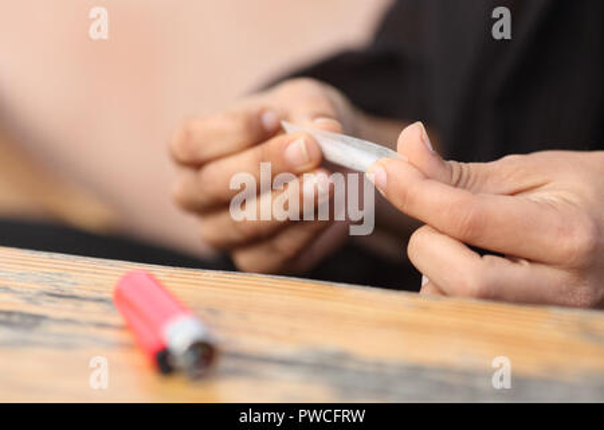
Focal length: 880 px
Looking at the picture, what's the actual width of the white rolling paper? Tell me briefly.
My estimate is 1.4 cm.
Looking at the picture, what's the actual width of the red lighter located at x=163, y=325? Tell me briefly.
My estimate is 1.9 cm.
Let me check the distance from the red lighter located at x=163, y=325 to the white rolling paper located at x=344, y=148. Tell me briefly.
Around 16.3 cm, point to point.
depth check: the white rolling paper vs the red lighter located at x=163, y=325, which is farther
Tell me briefly.
The white rolling paper, by depth.
